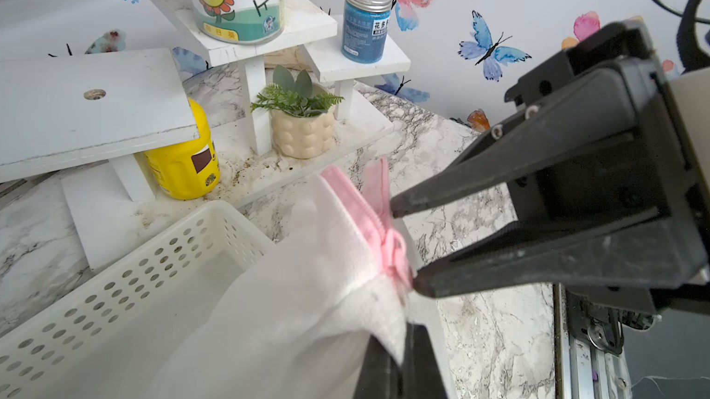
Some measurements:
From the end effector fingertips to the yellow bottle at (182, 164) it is 37.7cm.
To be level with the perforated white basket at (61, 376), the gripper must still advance 11.1cm.
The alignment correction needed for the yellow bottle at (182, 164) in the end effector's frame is 25.3cm left and 8.0cm down.
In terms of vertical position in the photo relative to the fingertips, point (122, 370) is further down.
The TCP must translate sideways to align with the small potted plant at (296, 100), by 13.8cm left.
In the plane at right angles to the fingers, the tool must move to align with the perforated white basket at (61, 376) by 30.7cm left and 20.5cm down.
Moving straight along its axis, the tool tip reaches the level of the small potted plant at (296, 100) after 36.4cm.
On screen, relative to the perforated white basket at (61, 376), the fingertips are higher.
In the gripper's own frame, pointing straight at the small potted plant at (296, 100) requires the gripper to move down.
